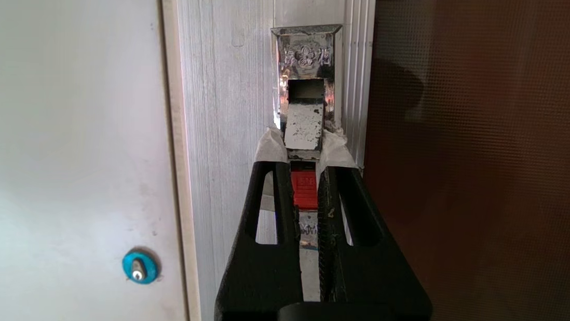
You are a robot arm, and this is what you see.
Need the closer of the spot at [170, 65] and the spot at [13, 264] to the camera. The spot at [170, 65] is in front.
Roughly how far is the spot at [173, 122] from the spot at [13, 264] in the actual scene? About 12.9 in apart.
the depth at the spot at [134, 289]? The spot at [134, 289] sits about 17.0 in away.
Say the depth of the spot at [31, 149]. Roughly 15.6 in from the viewpoint.
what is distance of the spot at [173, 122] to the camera The depth is 14.4 in.
